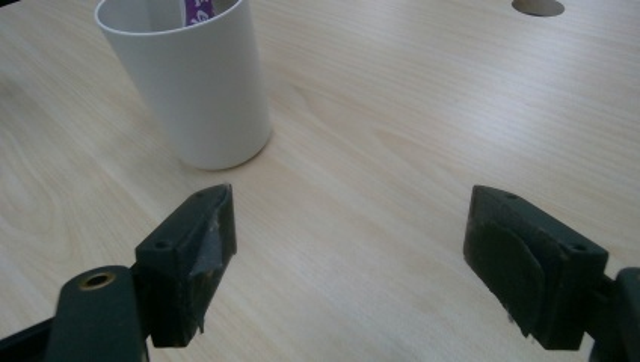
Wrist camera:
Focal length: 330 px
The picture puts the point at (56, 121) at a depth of 26.8 centimetres.
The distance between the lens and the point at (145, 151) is 23.9 centimetres.
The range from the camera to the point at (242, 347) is 15.2 centimetres.
